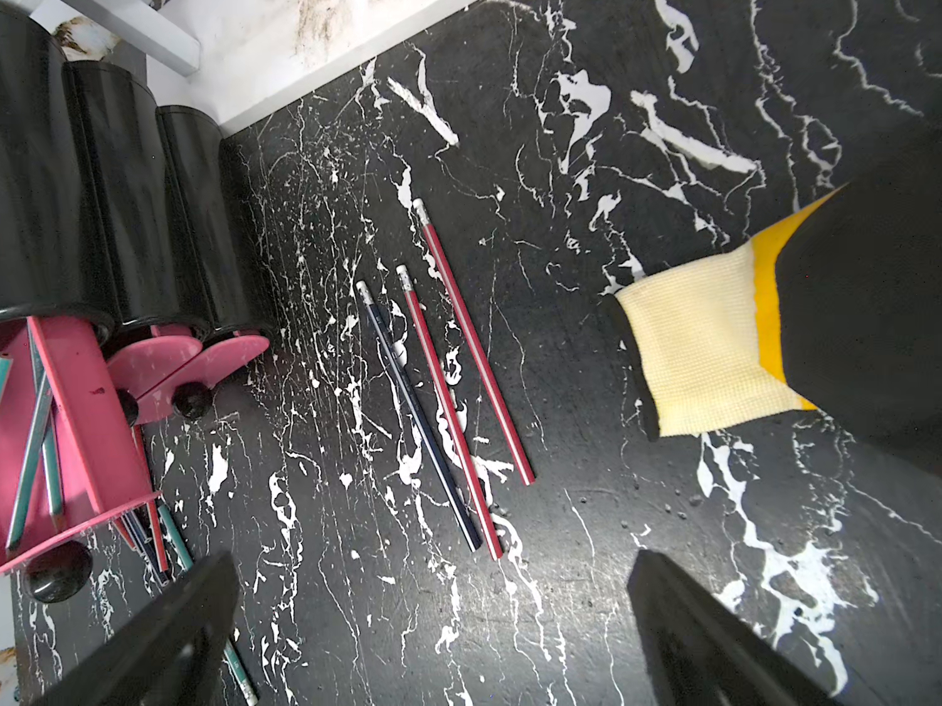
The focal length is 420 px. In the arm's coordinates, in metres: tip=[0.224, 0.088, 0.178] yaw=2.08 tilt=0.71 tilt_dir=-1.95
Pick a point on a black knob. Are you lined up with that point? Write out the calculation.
Black knob: pixel (195, 396)
Going straight down, the gripper lands at: (574, 448)
Gap right in the image ≈ -0.295 m
Gap up in the image ≈ 0.018 m
Image right, in the arm's axes = (cos(yaw), sin(yaw)) = (cos(2.08), sin(2.08)) = (-0.487, 0.873)
Image up, in the arm's axes = (-sin(yaw), cos(yaw)) = (-0.873, -0.487)
Move = gap right * image right + gap up * image up = -0.295 * (-0.487, 0.873) + 0.018 * (-0.873, -0.487) = (0.128, -0.266) m
New position = tip + move = (0.224, 0.088) + (0.128, -0.266) = (0.352, -0.178) m
Length of the move = sqrt(0.128^2 + (-0.266)^2) = 0.295 m
Lined up (within 0.02 m)? 0.295 >= 0.02, so no
